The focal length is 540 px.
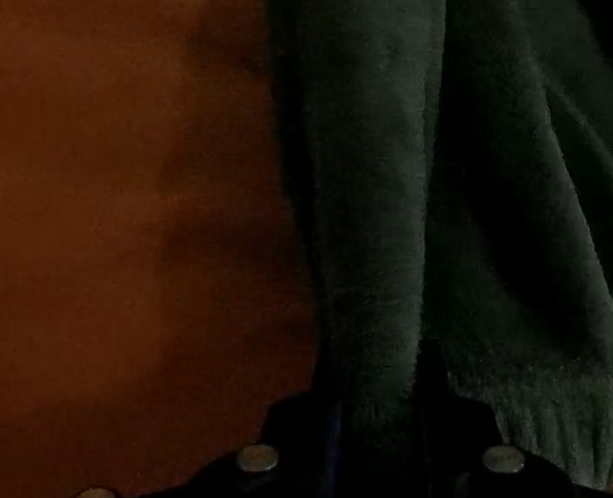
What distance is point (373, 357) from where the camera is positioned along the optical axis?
0.388ft

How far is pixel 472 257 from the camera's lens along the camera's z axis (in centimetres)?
16.2

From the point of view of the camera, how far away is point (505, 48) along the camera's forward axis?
15.2cm

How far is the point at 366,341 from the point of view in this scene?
0.393ft

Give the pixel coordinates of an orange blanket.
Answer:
[32, 58]

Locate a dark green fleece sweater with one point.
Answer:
(603, 145)

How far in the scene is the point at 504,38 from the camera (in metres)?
0.152

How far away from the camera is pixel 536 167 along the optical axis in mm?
148

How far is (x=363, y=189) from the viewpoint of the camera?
5.12 inches
